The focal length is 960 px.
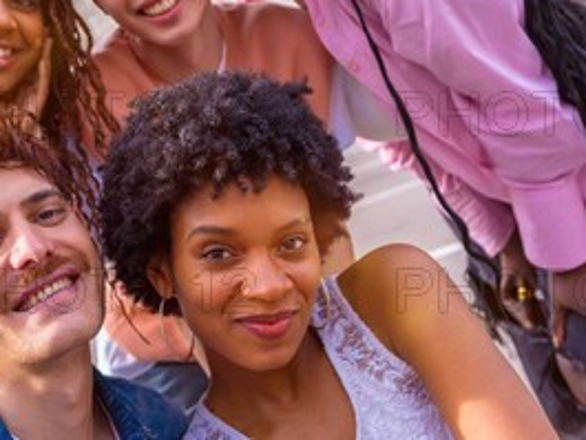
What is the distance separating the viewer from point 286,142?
1.76m

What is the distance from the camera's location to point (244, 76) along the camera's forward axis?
6.09ft

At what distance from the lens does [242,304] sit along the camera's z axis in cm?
171

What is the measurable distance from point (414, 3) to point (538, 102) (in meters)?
0.32

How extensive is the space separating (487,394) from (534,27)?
842 millimetres

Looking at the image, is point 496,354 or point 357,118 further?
point 357,118

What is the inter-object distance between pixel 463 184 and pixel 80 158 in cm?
87

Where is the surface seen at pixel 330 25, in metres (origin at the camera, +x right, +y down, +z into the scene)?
(0.08, -0.43, 2.16)

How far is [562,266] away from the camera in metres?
2.14

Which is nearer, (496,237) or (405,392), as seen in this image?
(405,392)

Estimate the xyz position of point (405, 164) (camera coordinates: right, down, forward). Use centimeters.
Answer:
(30, -15, 263)

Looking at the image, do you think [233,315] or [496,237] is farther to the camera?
[496,237]

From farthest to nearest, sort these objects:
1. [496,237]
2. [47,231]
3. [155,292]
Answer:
[496,237]
[155,292]
[47,231]

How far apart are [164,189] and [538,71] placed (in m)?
0.85

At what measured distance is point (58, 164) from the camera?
1781 mm

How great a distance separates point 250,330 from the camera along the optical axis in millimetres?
1721

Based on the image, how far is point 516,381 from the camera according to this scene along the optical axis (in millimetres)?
1734

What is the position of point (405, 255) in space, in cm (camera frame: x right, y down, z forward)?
(21, 6, 184)

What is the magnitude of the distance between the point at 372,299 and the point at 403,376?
151 millimetres

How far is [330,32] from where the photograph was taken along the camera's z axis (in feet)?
7.12

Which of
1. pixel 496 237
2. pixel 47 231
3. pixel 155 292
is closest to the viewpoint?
pixel 47 231

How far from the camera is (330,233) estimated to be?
192cm

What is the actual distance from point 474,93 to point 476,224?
0.41 metres
